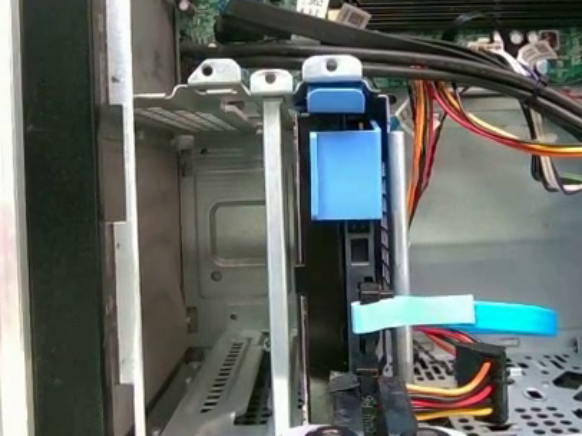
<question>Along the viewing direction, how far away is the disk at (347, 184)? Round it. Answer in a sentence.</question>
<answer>The photo places the disk at (347, 184) at a depth of 16 cm.</answer>
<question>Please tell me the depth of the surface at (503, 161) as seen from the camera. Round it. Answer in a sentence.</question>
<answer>Measured from the camera, the surface at (503, 161) is 32 cm away.</answer>
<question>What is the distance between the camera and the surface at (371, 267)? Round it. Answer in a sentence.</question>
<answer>From where the picture was taken, the surface at (371, 267) is about 17 cm away.</answer>
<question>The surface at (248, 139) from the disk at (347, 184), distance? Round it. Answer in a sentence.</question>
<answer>Taking depth into account, the surface at (248, 139) and the disk at (347, 184) are 16 cm apart.</answer>
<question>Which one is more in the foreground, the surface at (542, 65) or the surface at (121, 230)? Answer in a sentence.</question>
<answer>When the surface at (542, 65) and the surface at (121, 230) are compared by distance to the camera, the closer is the surface at (121, 230).</answer>
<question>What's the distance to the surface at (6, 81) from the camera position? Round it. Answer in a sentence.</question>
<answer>The photo places the surface at (6, 81) at a depth of 32 cm.</answer>
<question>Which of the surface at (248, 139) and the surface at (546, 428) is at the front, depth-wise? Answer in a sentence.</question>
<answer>Between the surface at (248, 139) and the surface at (546, 428), the one that comes first in depth is the surface at (546, 428).</answer>
